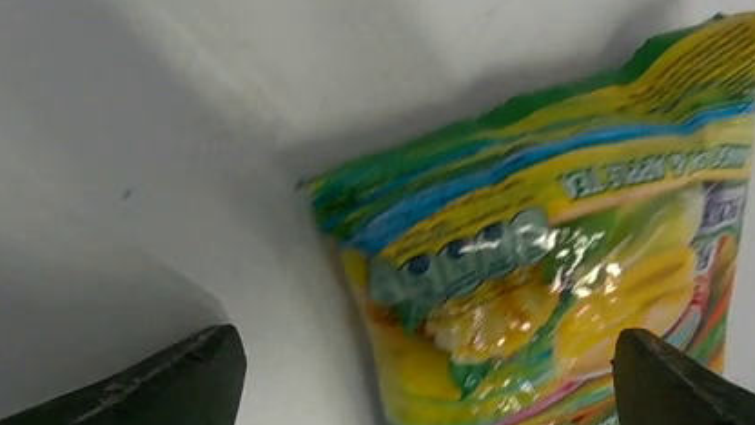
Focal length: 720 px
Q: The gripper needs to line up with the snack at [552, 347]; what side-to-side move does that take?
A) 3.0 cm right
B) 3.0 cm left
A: A
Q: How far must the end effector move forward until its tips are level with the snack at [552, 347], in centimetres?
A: 0.8 cm
